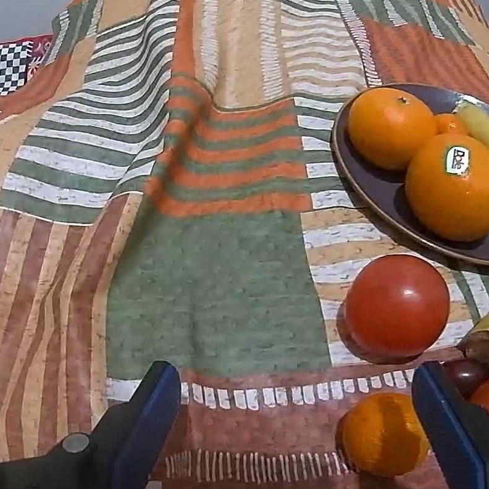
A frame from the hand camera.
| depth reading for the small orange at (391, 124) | 8.9 inches. |
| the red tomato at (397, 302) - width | 1.9 inches. |
